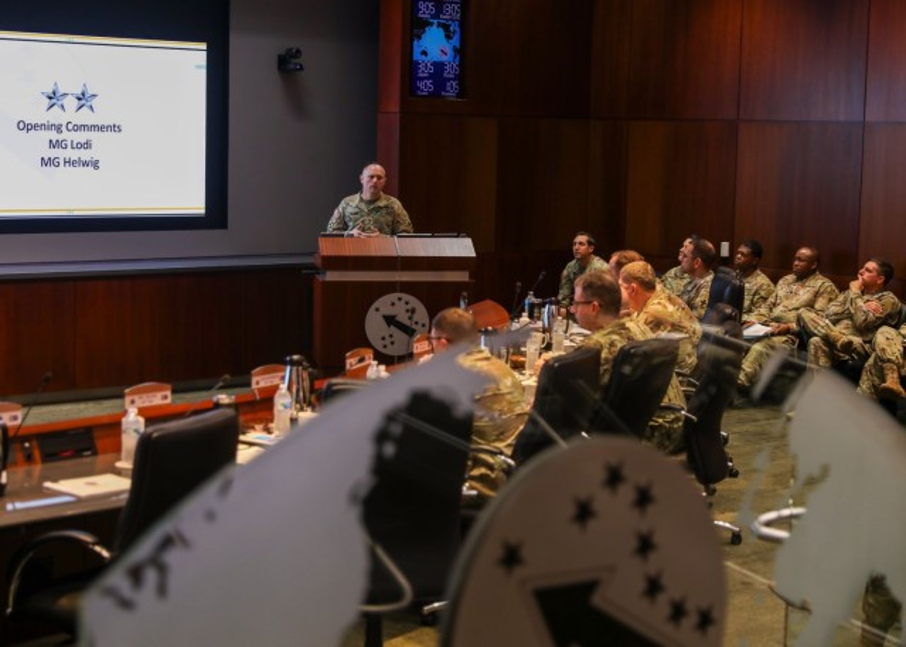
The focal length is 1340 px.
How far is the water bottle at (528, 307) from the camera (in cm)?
743.0
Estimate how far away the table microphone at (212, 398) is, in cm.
422.3
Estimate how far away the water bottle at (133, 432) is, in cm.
405.9
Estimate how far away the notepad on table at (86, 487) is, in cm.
378.9
